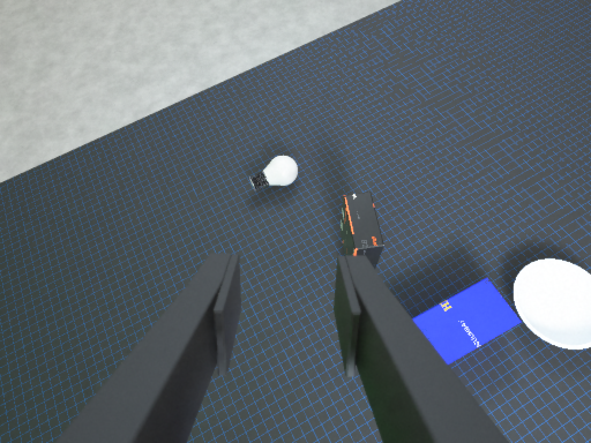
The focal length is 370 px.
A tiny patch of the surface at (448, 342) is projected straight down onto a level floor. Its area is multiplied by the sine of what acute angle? 90 degrees
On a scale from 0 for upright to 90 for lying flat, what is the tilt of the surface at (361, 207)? 90 degrees
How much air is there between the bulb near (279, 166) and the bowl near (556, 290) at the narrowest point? 22.9 centimeters
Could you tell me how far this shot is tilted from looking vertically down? 25 degrees
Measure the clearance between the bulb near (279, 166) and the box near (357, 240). 7.3 centimeters
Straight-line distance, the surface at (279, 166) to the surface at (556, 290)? 28.4 centimeters
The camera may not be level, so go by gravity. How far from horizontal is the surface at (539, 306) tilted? 0 degrees
